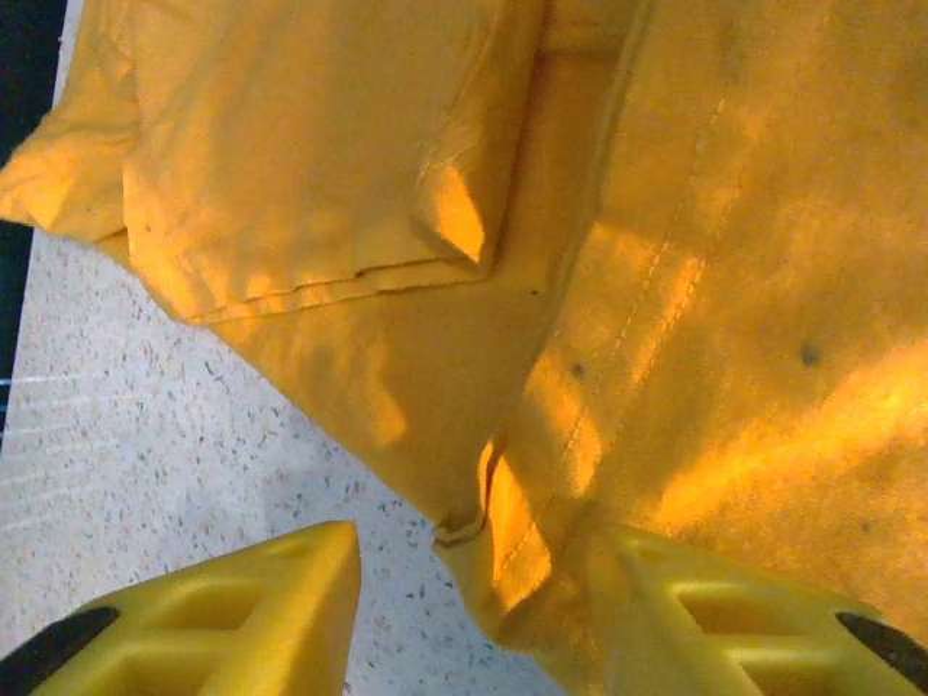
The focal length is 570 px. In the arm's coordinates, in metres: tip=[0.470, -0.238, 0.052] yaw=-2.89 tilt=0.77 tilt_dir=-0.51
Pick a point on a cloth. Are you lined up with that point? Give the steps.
Cloth: pixel (685, 354)
Where the gripper would land, going straight down: (530, 526)
Error right in the picture ≈ 0.028 m
Error up in the picture ≈ 0.033 m
Picture right, in the arm's axes = (cos(yaw), sin(yaw)) = (cos(-2.89), sin(-2.89)) = (-0.969, -0.249)
Picture up, in the arm's axes = (-sin(yaw), cos(yaw)) = (0.249, -0.969)
Move = error right · picture right + error up · picture up = 0.028 · (-0.969, -0.249) + 0.033 · (0.249, -0.969) = (-0.019, -0.039) m
New position = tip + move = (0.470, -0.238) + (-0.019, -0.039) = (0.451, -0.277) m
Distance to move = √((-0.019)² + (-0.039)²) = 0.043 m
Lined up (within 0.02 m)? 0.043 ≥ 0.02, so no
